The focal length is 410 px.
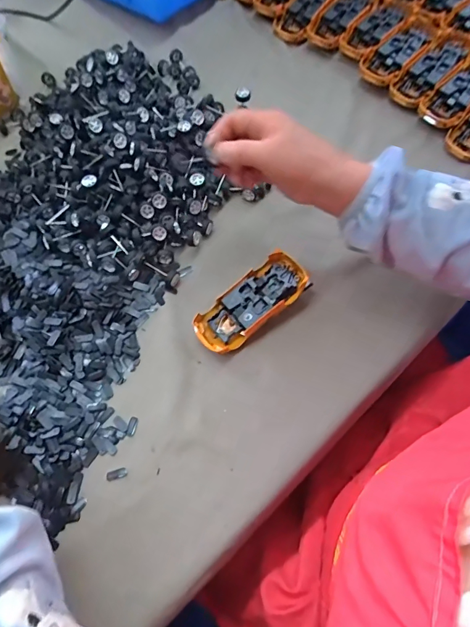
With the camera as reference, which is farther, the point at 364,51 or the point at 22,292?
the point at 364,51

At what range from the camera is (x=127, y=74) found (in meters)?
0.58

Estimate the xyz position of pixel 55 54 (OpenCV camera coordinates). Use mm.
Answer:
(-281, -402, 657)

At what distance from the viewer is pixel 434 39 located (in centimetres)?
60.2

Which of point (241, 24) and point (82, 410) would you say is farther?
point (241, 24)

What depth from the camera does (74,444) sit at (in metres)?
0.39

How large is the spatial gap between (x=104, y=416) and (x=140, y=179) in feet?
0.91

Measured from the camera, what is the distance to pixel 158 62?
63.7 centimetres

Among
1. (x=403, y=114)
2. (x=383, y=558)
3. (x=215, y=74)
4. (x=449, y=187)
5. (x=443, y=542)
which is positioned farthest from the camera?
(x=215, y=74)

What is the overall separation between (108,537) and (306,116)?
0.61 meters

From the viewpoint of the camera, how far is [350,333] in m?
0.46

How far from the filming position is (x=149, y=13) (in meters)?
0.67

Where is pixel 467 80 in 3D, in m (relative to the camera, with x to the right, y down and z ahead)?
(0.301, -0.301, 0.567)

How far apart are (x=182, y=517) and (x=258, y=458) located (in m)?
0.09

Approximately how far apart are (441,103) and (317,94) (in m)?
0.17

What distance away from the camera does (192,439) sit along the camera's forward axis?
40.0cm

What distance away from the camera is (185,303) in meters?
0.47

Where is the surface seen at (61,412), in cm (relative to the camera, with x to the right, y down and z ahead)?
(-17.6, 10.1, 40.7)

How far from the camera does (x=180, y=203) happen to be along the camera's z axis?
486mm

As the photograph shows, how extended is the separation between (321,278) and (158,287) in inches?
7.29

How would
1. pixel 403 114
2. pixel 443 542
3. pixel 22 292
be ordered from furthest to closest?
pixel 403 114
pixel 22 292
pixel 443 542

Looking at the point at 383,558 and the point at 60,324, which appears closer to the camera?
the point at 383,558

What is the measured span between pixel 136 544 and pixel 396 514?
229 millimetres
